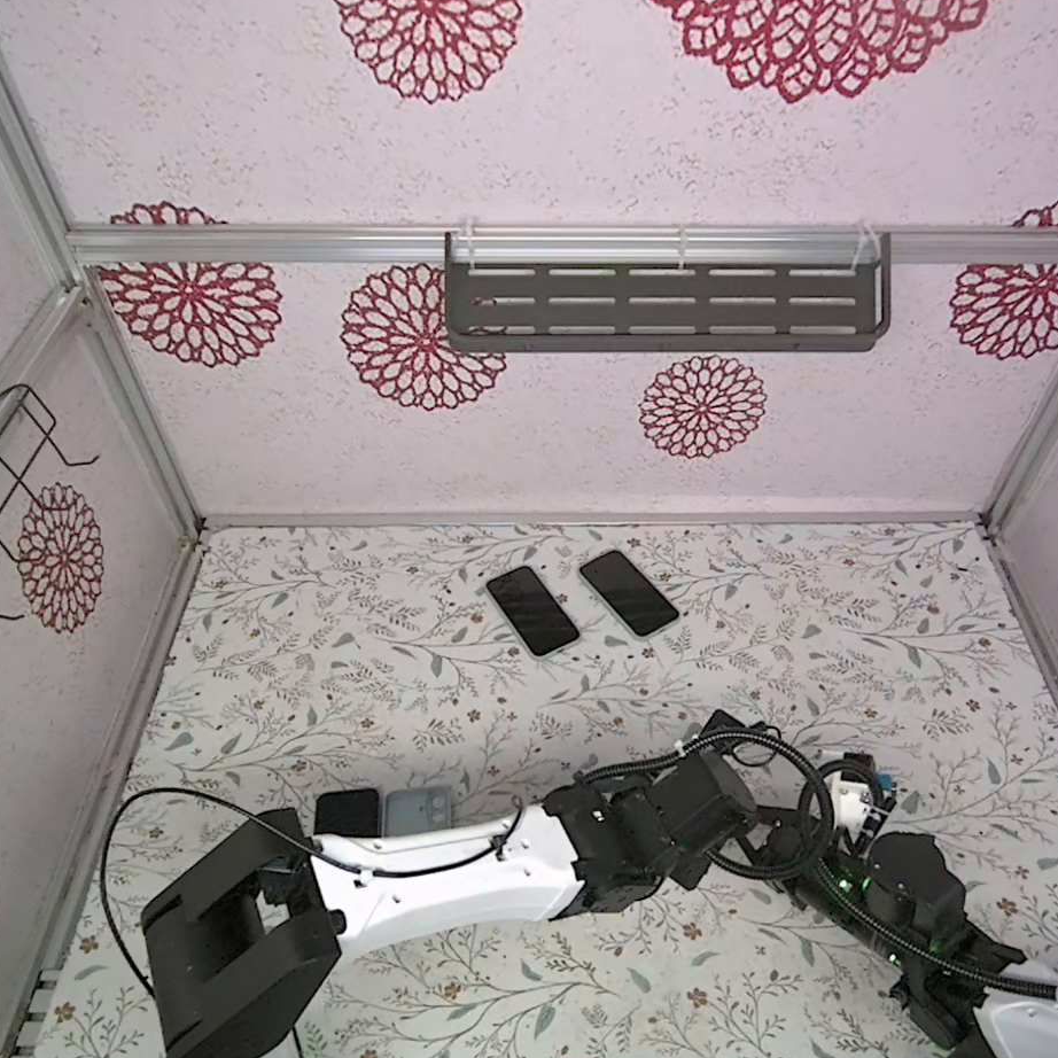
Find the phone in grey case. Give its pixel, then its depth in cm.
(541, 621), 111.9 cm
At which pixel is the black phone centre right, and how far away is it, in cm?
(628, 590), 114.6 cm
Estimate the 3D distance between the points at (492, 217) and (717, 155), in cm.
24.6
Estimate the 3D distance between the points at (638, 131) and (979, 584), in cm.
73.5
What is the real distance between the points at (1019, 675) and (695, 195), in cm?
70.5
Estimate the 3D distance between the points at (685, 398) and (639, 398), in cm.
6.1
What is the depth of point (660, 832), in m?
0.616
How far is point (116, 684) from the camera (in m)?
1.082
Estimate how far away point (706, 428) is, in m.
1.179
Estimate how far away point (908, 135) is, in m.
0.873
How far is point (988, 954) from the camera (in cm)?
65.6
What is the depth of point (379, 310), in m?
1.021
